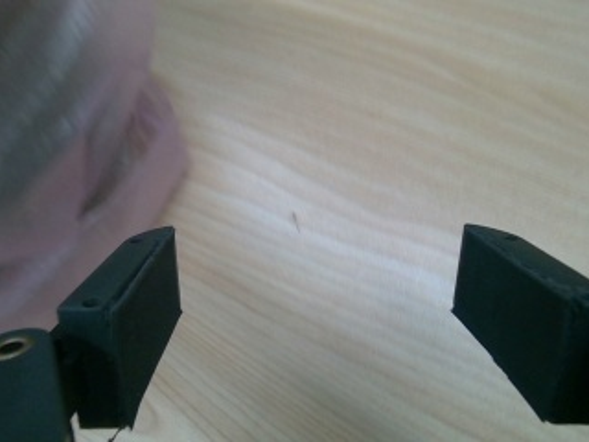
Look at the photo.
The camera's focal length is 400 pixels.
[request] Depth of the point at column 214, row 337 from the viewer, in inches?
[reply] 6in
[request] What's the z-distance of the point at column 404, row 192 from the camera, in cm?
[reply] 19cm
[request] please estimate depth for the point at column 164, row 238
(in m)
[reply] 0.09m
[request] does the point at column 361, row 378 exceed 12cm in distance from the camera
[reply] yep
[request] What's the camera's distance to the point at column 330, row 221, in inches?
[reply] 7in
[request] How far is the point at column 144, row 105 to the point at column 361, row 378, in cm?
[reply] 19cm
